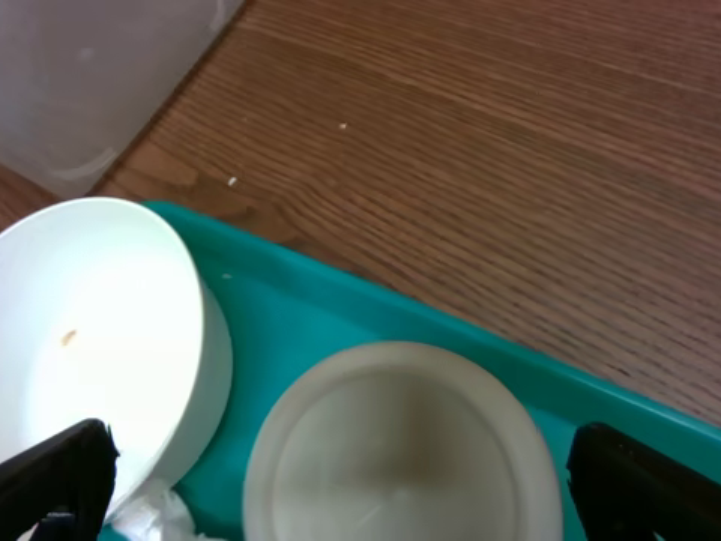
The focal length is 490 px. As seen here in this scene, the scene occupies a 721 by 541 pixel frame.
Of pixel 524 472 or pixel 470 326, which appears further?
pixel 470 326

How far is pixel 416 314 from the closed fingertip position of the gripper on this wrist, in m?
0.081

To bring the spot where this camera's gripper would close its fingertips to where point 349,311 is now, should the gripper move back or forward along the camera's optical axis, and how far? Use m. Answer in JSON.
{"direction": "forward", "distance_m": 0.092}

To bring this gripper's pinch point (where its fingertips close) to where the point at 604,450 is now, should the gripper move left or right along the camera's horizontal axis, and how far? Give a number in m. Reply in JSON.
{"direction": "right", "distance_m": 0.046}

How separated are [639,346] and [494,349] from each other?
2.03 inches

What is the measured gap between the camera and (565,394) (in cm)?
15.4

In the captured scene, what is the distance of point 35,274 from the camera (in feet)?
0.627

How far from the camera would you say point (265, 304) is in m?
0.201

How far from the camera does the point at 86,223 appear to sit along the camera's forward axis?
0.186 meters

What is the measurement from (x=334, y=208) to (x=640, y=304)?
0.407ft

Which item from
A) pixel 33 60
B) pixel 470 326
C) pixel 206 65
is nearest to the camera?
pixel 470 326

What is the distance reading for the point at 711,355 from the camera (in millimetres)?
162

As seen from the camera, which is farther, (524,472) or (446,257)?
(446,257)

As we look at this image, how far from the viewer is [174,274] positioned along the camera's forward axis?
19.5 cm

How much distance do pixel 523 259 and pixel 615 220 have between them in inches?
1.46

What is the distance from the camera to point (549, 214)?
194 millimetres

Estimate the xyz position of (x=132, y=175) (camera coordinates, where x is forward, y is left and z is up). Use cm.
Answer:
(24.7, 11.8, 5.0)

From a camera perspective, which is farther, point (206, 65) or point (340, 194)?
point (206, 65)

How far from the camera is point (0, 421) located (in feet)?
0.593

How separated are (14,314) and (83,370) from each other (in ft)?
0.115

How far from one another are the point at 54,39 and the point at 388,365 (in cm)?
19.9

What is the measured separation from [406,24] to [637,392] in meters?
0.200

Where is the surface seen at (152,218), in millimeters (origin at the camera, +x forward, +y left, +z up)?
(166, 72, 18)

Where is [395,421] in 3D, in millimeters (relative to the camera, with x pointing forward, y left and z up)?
(91, -6, -28)

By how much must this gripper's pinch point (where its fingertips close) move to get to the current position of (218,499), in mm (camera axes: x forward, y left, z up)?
(77, 47, -47)

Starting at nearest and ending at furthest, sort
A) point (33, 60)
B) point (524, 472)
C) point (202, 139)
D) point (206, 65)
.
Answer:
point (524, 472), point (33, 60), point (202, 139), point (206, 65)

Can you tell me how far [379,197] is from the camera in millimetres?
213
